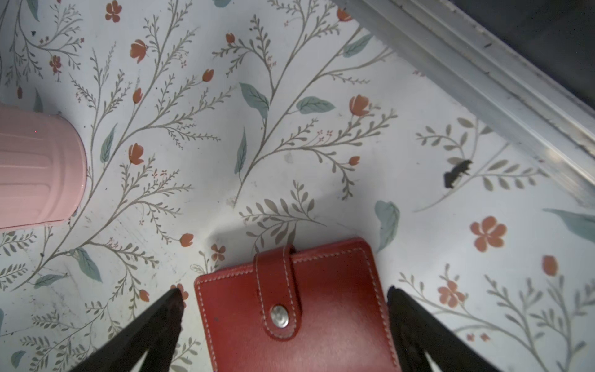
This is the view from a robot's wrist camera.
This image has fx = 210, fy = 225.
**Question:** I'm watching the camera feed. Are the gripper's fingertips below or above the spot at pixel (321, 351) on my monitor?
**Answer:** above

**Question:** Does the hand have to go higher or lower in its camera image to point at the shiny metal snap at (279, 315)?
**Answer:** down

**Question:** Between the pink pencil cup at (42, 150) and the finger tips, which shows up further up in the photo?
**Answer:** the pink pencil cup at (42, 150)

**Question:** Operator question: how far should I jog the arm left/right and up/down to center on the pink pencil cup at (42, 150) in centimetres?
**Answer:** left: 17.1, then up: 4.0

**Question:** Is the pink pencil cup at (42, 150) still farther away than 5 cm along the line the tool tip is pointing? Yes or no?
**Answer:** yes

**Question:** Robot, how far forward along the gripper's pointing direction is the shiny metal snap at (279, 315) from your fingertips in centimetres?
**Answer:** 0.7

